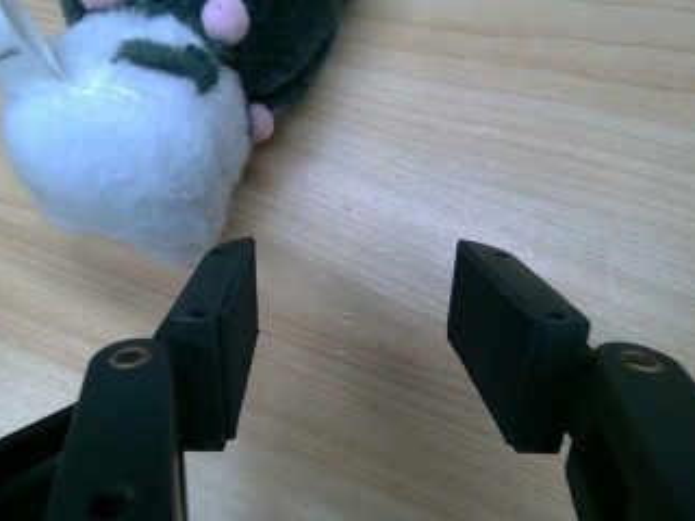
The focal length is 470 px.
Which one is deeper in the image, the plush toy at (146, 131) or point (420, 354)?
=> point (420, 354)
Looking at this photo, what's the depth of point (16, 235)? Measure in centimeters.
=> 13.3 centimeters
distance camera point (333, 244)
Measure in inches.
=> 5.3 inches
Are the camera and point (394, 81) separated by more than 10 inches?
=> no
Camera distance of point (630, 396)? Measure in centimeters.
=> 6.3 centimeters
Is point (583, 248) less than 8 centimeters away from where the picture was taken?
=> no
